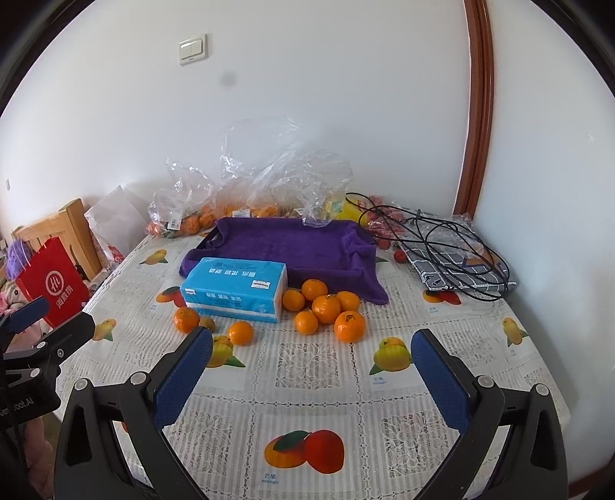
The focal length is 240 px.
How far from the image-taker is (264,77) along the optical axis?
0.477 m

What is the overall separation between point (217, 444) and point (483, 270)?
569 millimetres

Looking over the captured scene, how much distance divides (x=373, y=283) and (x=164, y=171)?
700 millimetres

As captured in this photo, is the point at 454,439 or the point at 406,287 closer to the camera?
the point at 454,439

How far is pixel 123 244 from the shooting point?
582 millimetres

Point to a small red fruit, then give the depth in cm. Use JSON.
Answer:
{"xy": [399, 255], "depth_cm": 46.8}

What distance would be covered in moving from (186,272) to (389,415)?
418mm

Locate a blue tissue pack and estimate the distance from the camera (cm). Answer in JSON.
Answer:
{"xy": [235, 289], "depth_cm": 32.0}

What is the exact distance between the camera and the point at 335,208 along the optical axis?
0.543m

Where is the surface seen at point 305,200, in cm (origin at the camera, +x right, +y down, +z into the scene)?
(-1.4, -14.3, 54.6)

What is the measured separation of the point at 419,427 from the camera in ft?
0.662

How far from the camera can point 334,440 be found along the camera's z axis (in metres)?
0.200

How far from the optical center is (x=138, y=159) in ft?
1.916

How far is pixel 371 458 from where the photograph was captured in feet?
0.588

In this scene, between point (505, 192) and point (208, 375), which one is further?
point (505, 192)

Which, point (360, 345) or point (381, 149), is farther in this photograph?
point (381, 149)

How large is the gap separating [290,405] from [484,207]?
69.3 cm

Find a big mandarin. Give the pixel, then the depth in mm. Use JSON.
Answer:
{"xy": [186, 320], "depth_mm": 305}

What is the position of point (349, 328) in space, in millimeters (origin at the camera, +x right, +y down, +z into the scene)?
(50, 87, 299)

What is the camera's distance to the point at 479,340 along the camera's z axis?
0.294 m

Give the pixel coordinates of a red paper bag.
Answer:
[53, 284]
